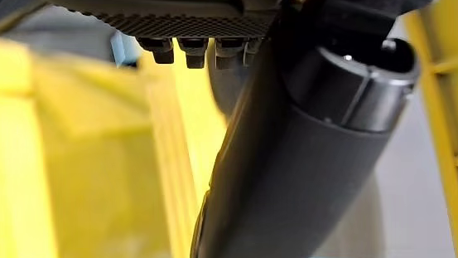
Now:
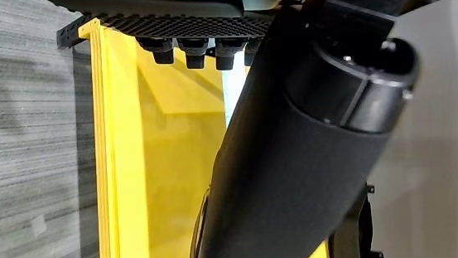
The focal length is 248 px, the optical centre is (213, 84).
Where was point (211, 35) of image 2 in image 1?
on the gripper
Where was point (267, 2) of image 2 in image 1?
on the gripper
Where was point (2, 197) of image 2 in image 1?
out of view
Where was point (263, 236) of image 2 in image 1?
on the gripper
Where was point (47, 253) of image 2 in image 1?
out of view
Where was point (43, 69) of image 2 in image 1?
out of view
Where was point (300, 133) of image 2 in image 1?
on the gripper
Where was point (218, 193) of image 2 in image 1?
on the gripper
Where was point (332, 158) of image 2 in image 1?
on the gripper
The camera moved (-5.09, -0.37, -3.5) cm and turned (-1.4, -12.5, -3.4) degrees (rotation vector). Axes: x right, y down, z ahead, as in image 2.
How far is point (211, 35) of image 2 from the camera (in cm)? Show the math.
Same point in image 1: it moves with the camera, so can't triangulate
Estimated depth ≈ 9.3 cm
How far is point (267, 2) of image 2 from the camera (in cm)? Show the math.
Same point in image 1: it moves with the camera, so can't triangulate
Estimated depth ≈ 6.2 cm
